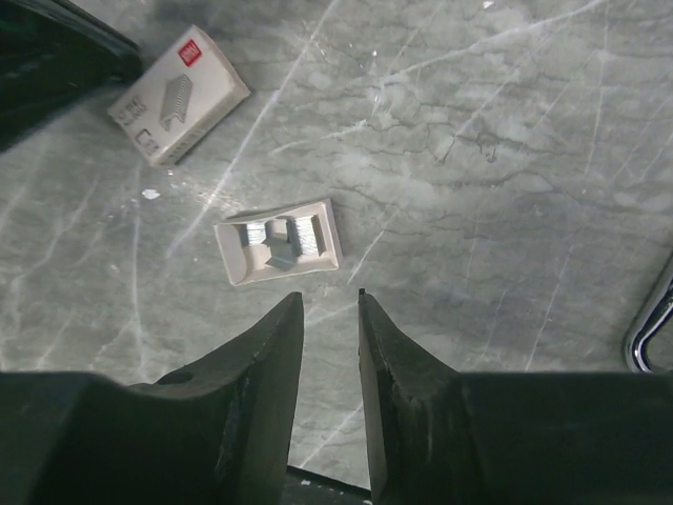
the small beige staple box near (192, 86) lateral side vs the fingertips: left
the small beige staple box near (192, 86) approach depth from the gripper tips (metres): 0.077
